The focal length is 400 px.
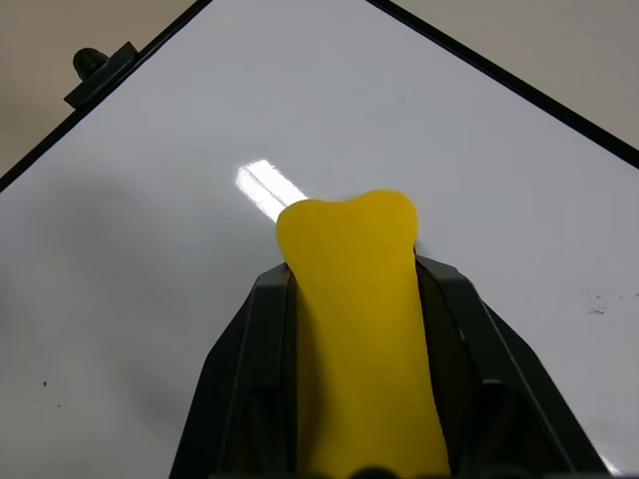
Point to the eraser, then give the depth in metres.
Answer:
(359, 330), 0.084 metres

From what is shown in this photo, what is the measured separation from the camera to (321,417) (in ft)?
0.27

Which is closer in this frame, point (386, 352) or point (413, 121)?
point (386, 352)

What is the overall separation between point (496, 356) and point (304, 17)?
13.3cm

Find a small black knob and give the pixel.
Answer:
[93,65]

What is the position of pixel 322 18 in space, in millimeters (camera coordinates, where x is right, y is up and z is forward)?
(3, 80, 143)

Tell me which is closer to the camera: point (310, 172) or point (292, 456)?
point (292, 456)

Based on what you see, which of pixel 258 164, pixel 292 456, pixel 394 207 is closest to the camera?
pixel 292 456

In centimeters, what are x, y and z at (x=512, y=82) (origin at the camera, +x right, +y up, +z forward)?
(6.5, 5.1, 12.8)

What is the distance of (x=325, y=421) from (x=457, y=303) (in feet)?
0.12

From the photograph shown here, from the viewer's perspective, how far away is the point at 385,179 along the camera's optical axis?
125mm

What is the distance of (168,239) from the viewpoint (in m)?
0.13

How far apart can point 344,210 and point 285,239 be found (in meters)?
0.02

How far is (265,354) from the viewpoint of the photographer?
0.218ft

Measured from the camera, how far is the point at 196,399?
0.199 ft

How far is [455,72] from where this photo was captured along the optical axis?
0.13m

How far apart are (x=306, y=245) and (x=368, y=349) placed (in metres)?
0.03

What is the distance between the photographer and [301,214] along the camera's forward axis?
9.6cm

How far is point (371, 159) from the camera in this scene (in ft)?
0.42
